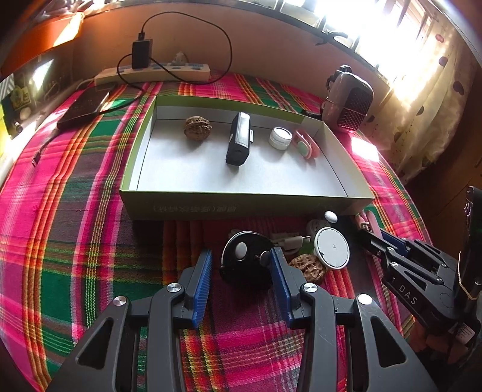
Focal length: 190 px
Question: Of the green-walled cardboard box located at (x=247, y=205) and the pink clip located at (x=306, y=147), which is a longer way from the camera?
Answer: It's the pink clip.

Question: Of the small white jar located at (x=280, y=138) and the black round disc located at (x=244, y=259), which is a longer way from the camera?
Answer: It's the small white jar.

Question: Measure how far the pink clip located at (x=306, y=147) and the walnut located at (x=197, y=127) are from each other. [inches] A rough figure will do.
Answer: Roughly 5in.

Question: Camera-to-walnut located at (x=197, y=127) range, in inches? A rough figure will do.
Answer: 7in.

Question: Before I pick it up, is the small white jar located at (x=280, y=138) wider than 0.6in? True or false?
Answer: True.

